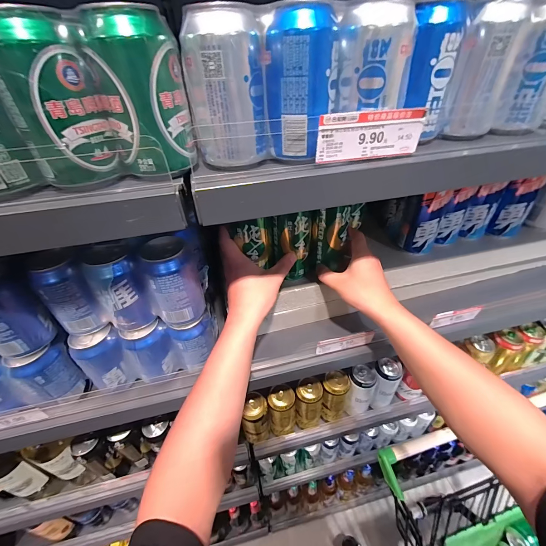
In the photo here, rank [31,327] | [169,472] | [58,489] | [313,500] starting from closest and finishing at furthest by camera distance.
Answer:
[169,472]
[31,327]
[58,489]
[313,500]

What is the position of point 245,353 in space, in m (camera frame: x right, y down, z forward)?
(-0.037, 0.105, 0.356)

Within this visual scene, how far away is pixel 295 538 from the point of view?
1.233 m

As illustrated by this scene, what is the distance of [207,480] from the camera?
30.2 cm

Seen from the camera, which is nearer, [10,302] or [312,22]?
[312,22]

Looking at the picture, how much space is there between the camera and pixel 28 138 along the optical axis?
20.7 cm

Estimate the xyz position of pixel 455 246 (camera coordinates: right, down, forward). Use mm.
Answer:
(373, -54, 554)

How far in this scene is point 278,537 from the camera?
1245 millimetres

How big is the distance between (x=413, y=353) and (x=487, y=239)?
369 millimetres

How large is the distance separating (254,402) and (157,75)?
1.938 feet

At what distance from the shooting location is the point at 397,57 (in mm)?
223

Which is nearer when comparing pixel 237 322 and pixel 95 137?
pixel 95 137

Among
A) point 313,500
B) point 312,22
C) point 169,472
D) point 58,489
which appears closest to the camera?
point 312,22

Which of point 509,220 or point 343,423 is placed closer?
point 509,220

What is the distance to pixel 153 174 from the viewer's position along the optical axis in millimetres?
239

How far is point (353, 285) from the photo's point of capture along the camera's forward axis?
0.414 meters

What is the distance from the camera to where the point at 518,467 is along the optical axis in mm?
289

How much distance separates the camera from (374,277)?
1.342 feet

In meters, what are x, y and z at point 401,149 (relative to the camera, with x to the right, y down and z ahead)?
(0.128, -0.122, 0.269)

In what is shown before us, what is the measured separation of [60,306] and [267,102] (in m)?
0.336

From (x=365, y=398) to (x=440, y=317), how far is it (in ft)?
0.959

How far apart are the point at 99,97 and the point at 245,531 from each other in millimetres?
1543

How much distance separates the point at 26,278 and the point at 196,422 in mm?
266
